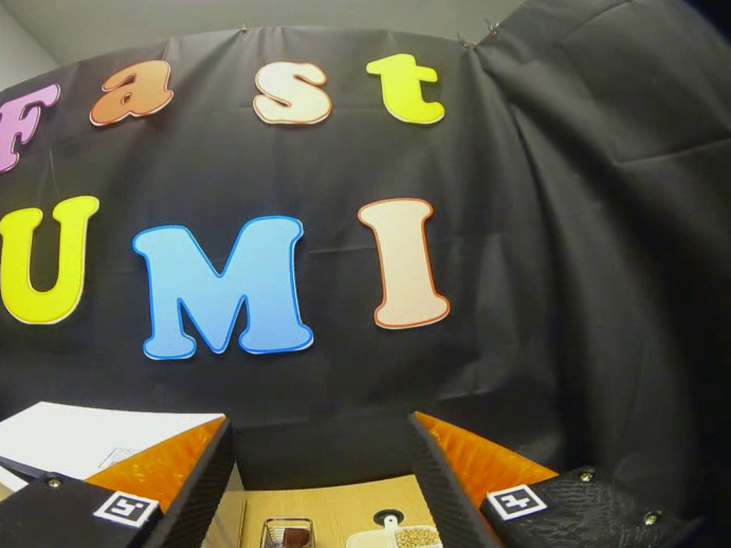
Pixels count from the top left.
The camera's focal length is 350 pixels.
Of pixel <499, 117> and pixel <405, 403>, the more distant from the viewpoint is pixel <499, 117>.
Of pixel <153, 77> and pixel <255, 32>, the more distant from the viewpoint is pixel <255, 32>.
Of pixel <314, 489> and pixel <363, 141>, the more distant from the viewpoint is pixel <363, 141>.
